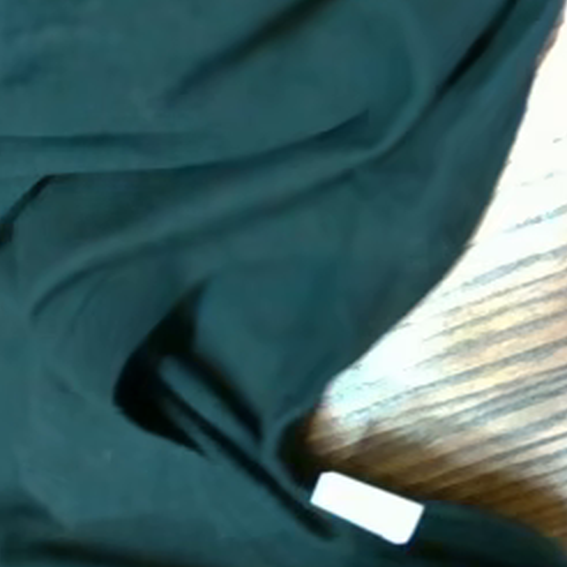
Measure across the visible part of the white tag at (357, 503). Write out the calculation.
Physical span ≈ 3.0 cm
Opposite edges: (317, 488), (416, 527)
Span in the image = √((416 - 317)² + (527 - 488)²) = 106 px
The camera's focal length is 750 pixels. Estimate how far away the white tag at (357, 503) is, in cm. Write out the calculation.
Depth = focal length · physical span / span in the image = 750 · 3.0 / 106 = 21.2 cm
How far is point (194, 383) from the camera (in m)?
0.225
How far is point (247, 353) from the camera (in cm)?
22.0
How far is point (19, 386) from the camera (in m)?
0.248
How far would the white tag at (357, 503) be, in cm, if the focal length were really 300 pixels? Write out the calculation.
Depth = focal length · physical span / span in the image = 300 · 3.0 / 106 = 8.5 cm
